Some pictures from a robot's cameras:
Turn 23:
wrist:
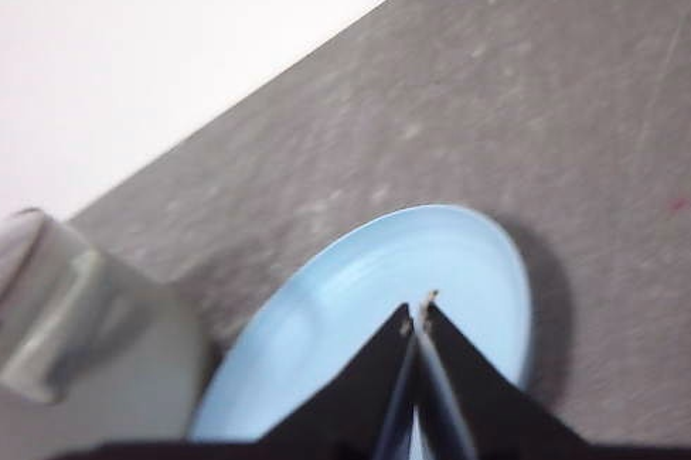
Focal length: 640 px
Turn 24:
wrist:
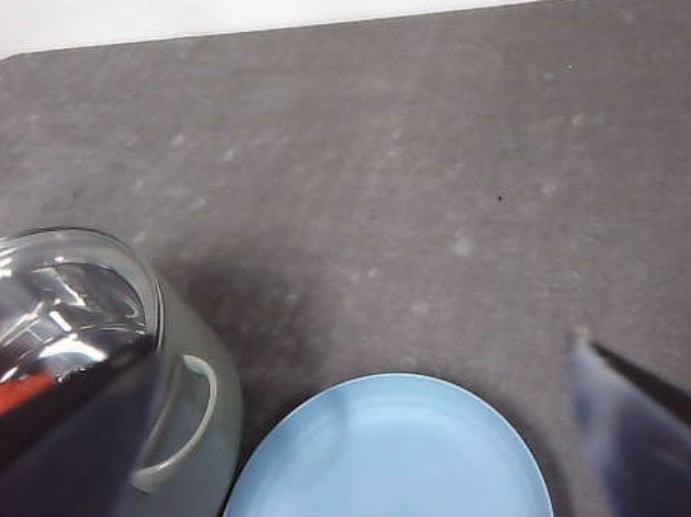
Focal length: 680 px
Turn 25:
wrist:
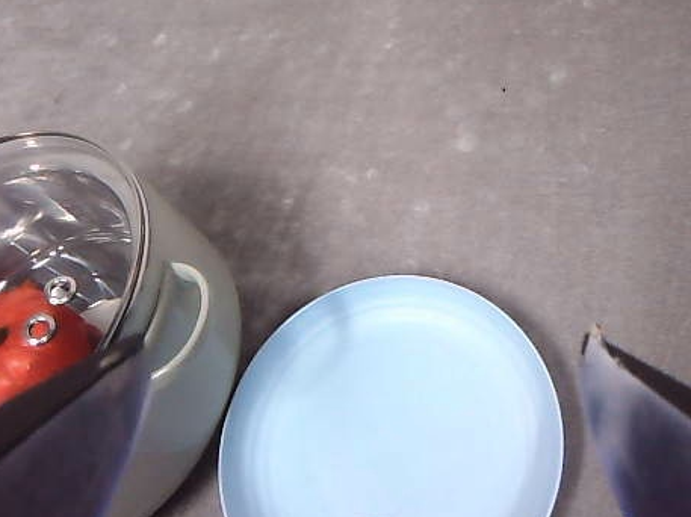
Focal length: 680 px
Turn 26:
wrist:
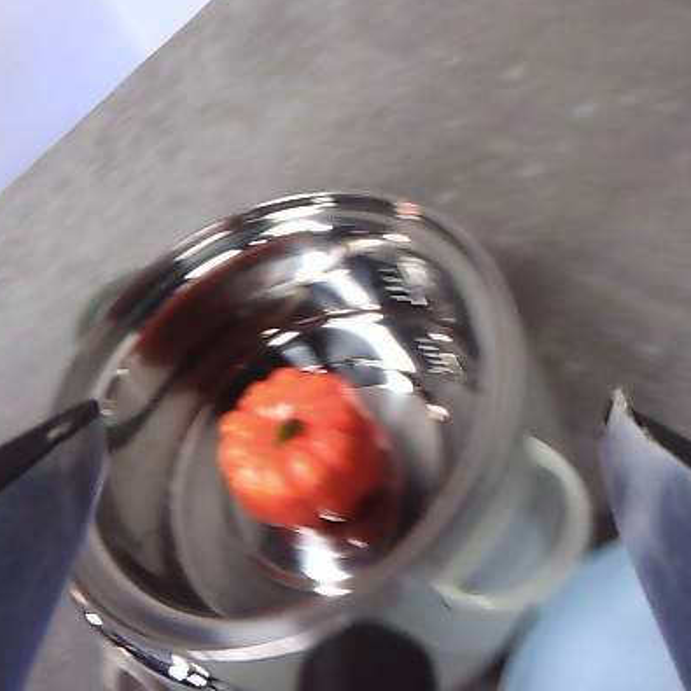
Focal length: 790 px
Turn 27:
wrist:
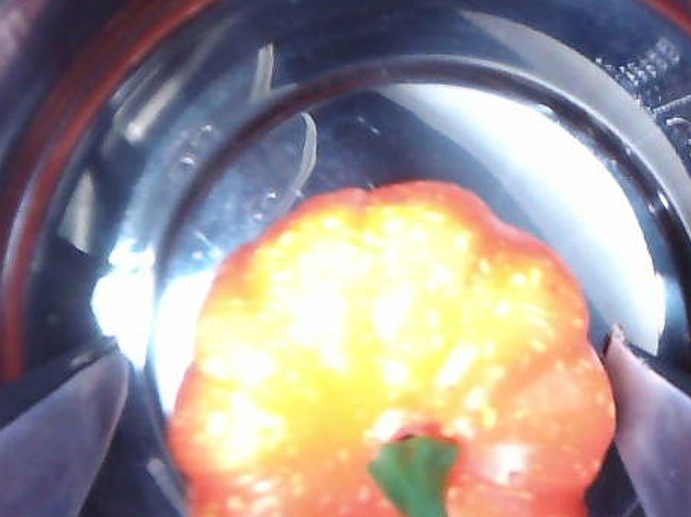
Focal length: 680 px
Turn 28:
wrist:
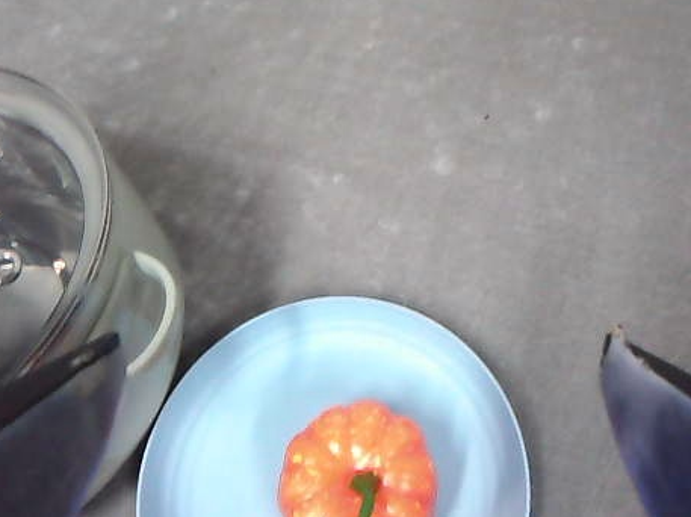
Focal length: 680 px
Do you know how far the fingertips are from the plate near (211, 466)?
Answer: About 27.7 centimetres from the plate near (211, 466).
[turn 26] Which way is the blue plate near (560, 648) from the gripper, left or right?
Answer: For the blue plate near (560, 648), it's right.
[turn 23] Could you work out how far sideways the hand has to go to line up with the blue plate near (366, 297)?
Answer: 2.9 centimetres left or so.
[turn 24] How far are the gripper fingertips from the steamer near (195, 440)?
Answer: My estimate: 24.8 centimetres.
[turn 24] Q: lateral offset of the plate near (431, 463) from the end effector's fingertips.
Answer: 4.2 centimetres right, more or less.
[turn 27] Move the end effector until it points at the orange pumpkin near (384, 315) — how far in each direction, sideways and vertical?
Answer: The offset is 0.3 centimetres right and 2.4 centimetres up.
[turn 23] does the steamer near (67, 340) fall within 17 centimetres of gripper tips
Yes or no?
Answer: no
